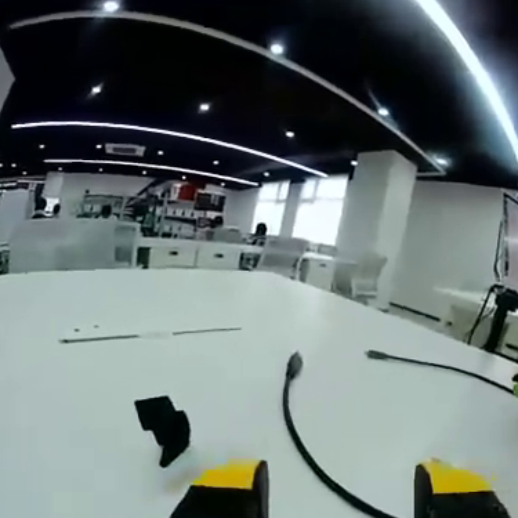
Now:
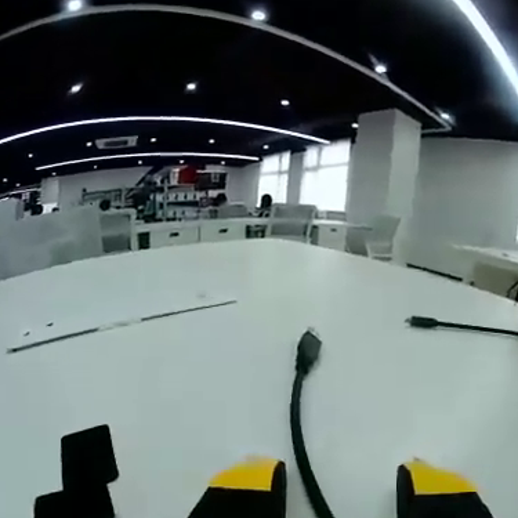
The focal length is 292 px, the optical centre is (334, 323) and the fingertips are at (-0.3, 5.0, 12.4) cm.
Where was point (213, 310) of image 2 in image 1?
[219, 333]
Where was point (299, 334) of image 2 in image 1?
[287, 356]
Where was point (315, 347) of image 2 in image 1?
[298, 364]
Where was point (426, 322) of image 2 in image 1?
[378, 353]
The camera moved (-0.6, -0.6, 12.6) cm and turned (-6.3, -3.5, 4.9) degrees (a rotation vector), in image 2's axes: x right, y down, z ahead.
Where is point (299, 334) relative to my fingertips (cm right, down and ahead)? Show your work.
In image 1: (287, 356)
Lens distortion: small
Corrected for the turn = (287, 356) rotated by (6.3, 3.5, -4.9) degrees = (307, 327)
Disparity in x = 307 − 299 = 8 px, too small to triangulate
Depth by eye ≈ 26.9 cm
Right of the camera = (x − centre x) × depth ÷ focal length = (299 − 334) × 26.9 ÷ 292 = -3.2 cm
Down from the camera = (y − centre y) × depth ÷ focal length = (334 − 323) × 26.9 ÷ 292 = 1.0 cm
From the fingertips = (right, down, depth) − fingertips = (-3.2, 1.0, 26.9) − (-0.3, 5.0, 12.4) = (-2.9, -4.0, 14.5) cm
Is that point where the fingertips would close? no
